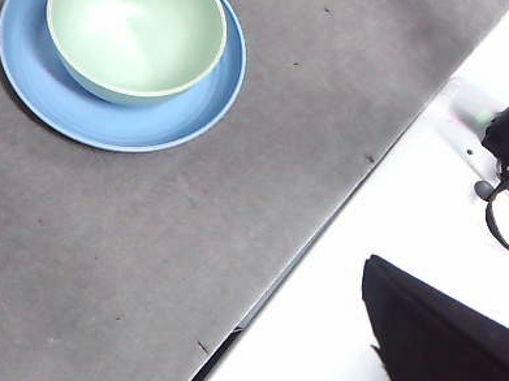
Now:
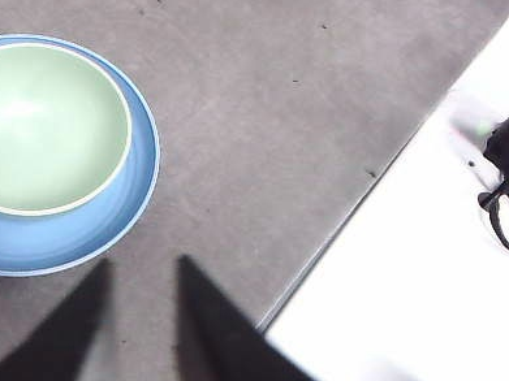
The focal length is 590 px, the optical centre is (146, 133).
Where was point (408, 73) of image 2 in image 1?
[409, 59]
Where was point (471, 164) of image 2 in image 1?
[470, 152]
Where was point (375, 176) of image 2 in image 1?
[373, 161]
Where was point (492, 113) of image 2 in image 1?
[492, 102]
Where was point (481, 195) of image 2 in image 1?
[478, 186]
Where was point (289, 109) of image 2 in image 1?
[289, 92]
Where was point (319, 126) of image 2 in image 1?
[319, 110]
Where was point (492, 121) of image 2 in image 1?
[492, 110]
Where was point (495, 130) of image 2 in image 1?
[494, 119]
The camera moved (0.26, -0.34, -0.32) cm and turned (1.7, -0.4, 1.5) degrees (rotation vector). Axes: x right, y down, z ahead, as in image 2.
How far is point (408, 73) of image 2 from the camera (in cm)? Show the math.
In image 1: (409, 59)
Lens distortion: small
With the camera's turn undone = (409, 59) rotated by (-1.7, 0.4, -1.5) degrees = (411, 70)
Shift in x = 411 - 408 = 3 px, too small to triangulate
Estimated depth ≈ 57.0 cm
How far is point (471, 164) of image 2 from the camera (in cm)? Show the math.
In image 1: (470, 152)
Lens distortion: small
With the camera's turn undone = (470, 152) rotated by (-1.7, 0.4, -1.5) degrees = (476, 161)
Shift in x = 476 - 471 = 5 px, too small to triangulate
Estimated depth ≈ 52.8 cm
